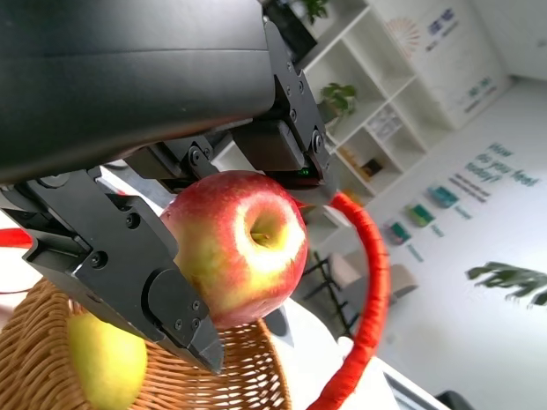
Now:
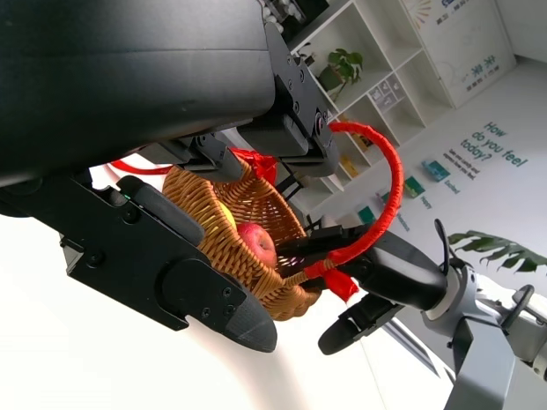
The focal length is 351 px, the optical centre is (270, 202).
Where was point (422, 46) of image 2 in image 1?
[415, 73]
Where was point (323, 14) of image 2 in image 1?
[313, 51]
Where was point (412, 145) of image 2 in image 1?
[416, 171]
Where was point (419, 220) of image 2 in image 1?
[432, 250]
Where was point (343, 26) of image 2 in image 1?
[333, 60]
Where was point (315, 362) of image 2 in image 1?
out of view
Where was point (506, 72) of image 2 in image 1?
[503, 92]
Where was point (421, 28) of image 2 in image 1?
[412, 57]
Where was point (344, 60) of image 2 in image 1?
[339, 93]
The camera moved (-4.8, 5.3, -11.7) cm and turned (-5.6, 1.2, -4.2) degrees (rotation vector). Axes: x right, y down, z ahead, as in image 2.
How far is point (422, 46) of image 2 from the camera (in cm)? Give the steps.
Match in image 1: (415, 73)
Lens distortion: small
With the camera's turn undone = (415, 73) rotated by (5.6, -1.2, 4.2) degrees = (423, 45)
Parallax in x = 423 - 422 = 1 px, too small to triangulate
Depth by eye ~ 335.0 cm
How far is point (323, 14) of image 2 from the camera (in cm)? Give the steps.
Match in image 1: (313, 51)
Lens distortion: small
With the camera's turn undone = (313, 51) rotated by (5.6, -1.2, 4.2) degrees = (320, 12)
Parallax in x = 320 - 323 = -3 px, too small to triangulate
Depth by eye ~ 332.1 cm
